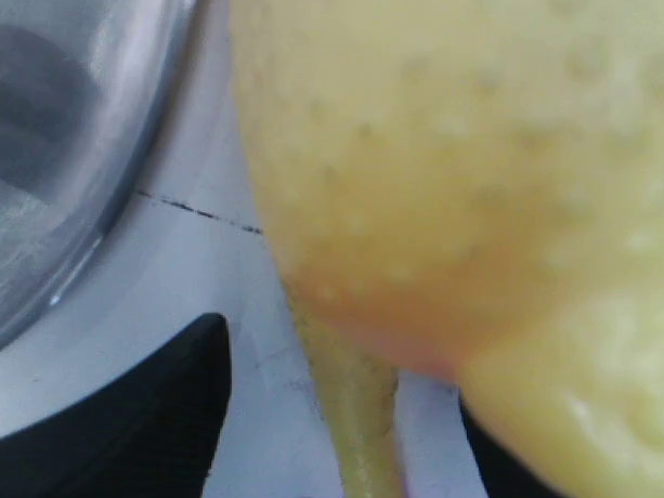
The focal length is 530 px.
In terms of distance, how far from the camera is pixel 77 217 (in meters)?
0.13

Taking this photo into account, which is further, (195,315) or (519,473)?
(195,315)

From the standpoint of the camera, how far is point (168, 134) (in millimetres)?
122

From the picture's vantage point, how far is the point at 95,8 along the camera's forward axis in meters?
0.12

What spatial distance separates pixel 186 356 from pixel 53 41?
79 millimetres

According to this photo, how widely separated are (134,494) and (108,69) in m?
0.09

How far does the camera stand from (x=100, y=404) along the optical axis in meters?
0.08

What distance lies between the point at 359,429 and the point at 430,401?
0.83 inches

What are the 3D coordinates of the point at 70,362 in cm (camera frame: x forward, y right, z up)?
(14.2, -6.8, -2.9)

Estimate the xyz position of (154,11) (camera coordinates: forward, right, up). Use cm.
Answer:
(11.4, -3.8, 5.1)

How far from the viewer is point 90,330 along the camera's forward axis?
139 millimetres

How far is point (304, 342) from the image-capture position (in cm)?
11.8

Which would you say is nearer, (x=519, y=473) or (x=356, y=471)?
(x=519, y=473)

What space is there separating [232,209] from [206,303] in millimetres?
25

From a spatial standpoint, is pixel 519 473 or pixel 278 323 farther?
pixel 278 323

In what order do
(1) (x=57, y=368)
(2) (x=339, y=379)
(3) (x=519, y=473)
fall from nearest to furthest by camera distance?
(3) (x=519, y=473)
(2) (x=339, y=379)
(1) (x=57, y=368)

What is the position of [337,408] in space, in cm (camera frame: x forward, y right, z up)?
(12.0, 0.1, -3.5)

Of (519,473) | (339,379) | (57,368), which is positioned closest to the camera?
(519,473)

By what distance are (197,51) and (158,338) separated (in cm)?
7.0

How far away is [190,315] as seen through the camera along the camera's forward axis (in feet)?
0.44

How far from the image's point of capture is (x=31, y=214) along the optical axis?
0.13 m

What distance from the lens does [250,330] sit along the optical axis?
133 mm

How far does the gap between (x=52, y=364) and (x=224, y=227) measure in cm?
6.2
